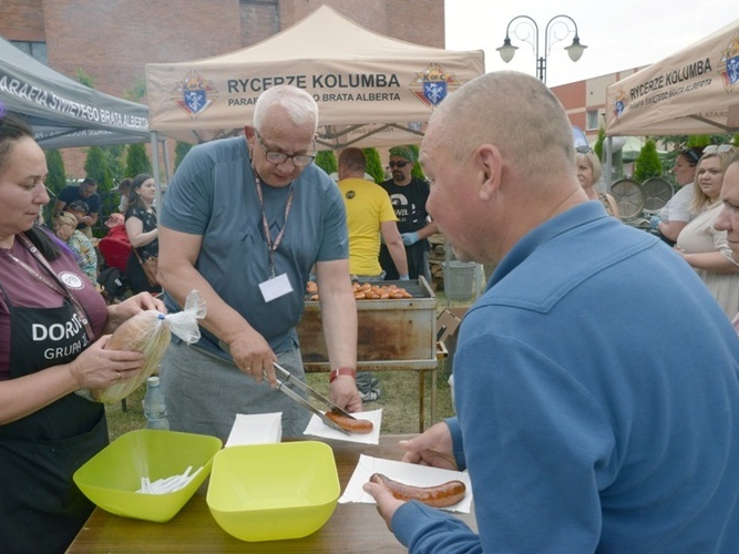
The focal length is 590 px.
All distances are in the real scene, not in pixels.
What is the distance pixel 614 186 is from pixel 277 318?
32.6 feet

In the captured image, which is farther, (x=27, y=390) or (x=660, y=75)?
(x=660, y=75)

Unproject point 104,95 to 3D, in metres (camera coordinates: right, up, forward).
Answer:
(-3.01, 2.06, 6.58)

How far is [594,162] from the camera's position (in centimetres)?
423

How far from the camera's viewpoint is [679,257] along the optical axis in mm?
979

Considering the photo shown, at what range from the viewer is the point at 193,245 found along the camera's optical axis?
7.19ft

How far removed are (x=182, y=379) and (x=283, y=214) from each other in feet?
2.56

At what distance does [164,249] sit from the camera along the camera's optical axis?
219 centimetres

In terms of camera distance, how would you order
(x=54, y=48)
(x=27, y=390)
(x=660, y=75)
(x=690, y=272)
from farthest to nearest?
(x=54, y=48) → (x=660, y=75) → (x=27, y=390) → (x=690, y=272)

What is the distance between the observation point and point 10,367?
151 cm

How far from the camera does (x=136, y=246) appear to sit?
5.59m

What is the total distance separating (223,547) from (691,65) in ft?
15.6

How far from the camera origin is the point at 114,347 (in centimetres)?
155

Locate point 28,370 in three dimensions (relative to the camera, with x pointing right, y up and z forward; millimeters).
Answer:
(-913, -251, 1541)

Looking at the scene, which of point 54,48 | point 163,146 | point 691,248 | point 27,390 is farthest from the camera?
point 54,48

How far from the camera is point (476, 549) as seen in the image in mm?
953

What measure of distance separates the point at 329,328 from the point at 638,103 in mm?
4708

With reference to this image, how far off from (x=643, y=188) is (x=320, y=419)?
11356mm

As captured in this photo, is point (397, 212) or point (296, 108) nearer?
point (296, 108)

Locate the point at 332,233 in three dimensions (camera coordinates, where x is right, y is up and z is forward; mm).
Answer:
(-151, 180, 2409)

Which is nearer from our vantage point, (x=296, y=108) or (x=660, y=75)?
(x=296, y=108)

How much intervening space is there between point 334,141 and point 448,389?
14.8 feet

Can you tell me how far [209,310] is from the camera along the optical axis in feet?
6.83
